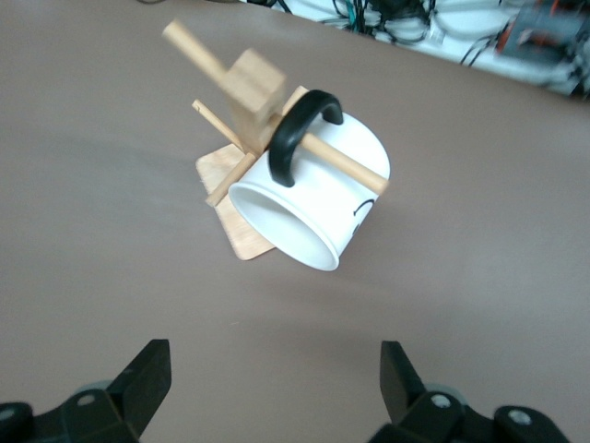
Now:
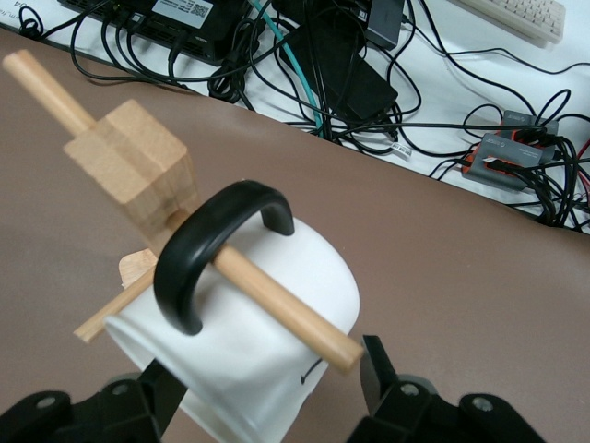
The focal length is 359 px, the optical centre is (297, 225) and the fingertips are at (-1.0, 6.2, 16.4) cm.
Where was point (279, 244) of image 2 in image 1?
[334, 130]
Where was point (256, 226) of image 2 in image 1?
[318, 120]
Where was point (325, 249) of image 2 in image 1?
[366, 132]
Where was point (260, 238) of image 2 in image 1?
[322, 127]
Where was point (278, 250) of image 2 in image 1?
[334, 134]
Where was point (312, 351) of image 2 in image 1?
[362, 188]
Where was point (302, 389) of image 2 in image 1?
[354, 219]
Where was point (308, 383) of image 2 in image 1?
[358, 216]
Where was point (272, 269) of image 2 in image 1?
[331, 146]
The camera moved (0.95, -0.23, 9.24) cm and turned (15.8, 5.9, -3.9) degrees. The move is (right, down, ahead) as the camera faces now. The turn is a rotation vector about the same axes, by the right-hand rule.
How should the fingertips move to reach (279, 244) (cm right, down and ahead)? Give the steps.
Same point in image 1: (334, 130)
Lens distortion: small
Without the rotation = (334, 130) rotated by (-15.8, -5.9, 3.9) degrees = (299, 233)
Shift in x = 299 - 279 = 20 px
Pixels from centre = 299 - 297 = 2 px
Depth = (focal length * move right - pixels from centre * move ahead) / shift = (359 * 0.95 - 2 * 9.24) / 20 = (341.05 - 18.48) / 20 = 322.57 / 20 = 16.1 cm
Right of the camera = (x - centre x) * depth / focal length = (279 - 297) * 16.1 / 359 = -0.8 cm
Down from the camera = (y - centre y) * depth / focal length = (244 - 225) * 16.1 / 359 = 0.9 cm
Offset = (right, down, depth) - fingertips = (-0.8, 0.9, 16.1) - (-1.0, 6.2, 16.4) = (0.2, -5.3, -0.3) cm
Between the fingers? no
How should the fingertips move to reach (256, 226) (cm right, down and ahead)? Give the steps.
Same point in image 1: (318, 120)
Lens distortion: small
Without the rotation = (318, 120) rotated by (-15.8, -5.9, 3.9) degrees = (284, 222)
Shift in x = 284 - 256 = 28 px
Pixels from centre = 284 - 297 = -13 px
Depth = (focal length * move right - pixels from centre * move ahead) / shift = (359 * 0.95 - (-13) * 9.24) / 28 = (341.05 - (-120.12)) / 28 = 461.17 / 28 = 16.5 cm
Right of the camera = (x - centre x) * depth / focal length = (256 - 297) * 16.5 / 359 = -1.9 cm
Down from the camera = (y - centre y) * depth / focal length = (226 - 225) * 16.5 / 359 = 0.0 cm
Offset = (right, down, depth) - fingertips = (-1.9, 0.0, 16.5) - (-1.0, 6.2, 16.4) = (-0.9, -6.2, 0.1) cm
Between the fingers? no
